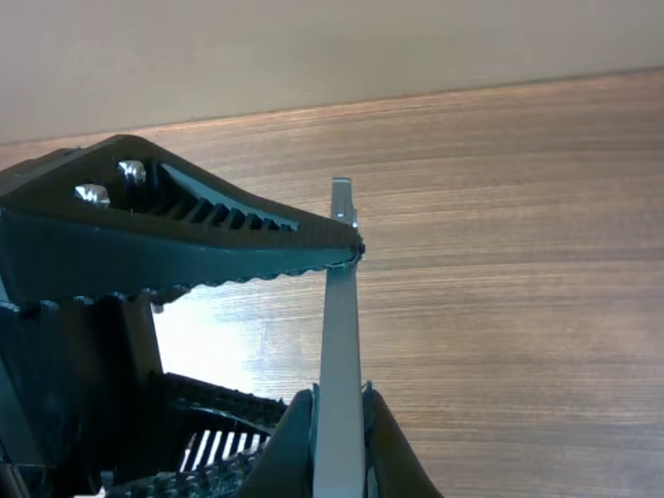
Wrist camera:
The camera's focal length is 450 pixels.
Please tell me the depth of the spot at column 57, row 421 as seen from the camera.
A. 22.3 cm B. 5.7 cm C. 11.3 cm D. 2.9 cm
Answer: C
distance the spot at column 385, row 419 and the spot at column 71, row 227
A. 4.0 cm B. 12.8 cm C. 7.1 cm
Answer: C
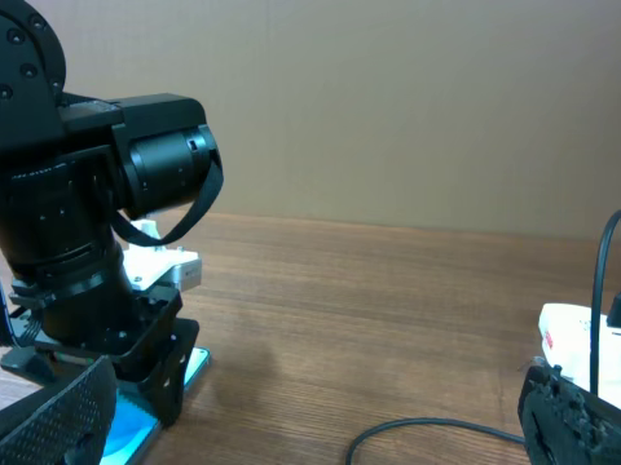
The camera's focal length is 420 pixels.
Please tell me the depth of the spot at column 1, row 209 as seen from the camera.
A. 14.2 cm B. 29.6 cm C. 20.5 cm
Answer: C
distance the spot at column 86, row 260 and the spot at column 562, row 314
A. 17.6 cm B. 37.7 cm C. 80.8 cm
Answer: B
